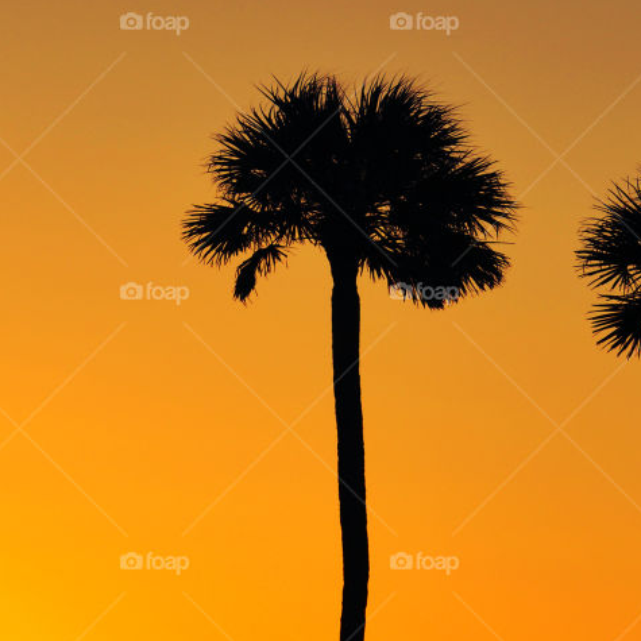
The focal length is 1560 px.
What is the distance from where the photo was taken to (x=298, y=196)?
1197 inches

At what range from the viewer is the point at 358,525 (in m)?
28.5

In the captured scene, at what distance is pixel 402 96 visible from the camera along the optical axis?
1215 inches

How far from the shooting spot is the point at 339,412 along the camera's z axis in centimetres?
2894

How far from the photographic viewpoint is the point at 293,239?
101ft

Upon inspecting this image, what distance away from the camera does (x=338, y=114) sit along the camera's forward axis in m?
30.8

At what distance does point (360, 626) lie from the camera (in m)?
28.0

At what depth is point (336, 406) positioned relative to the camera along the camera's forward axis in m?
29.0

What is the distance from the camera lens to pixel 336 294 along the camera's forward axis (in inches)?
1165
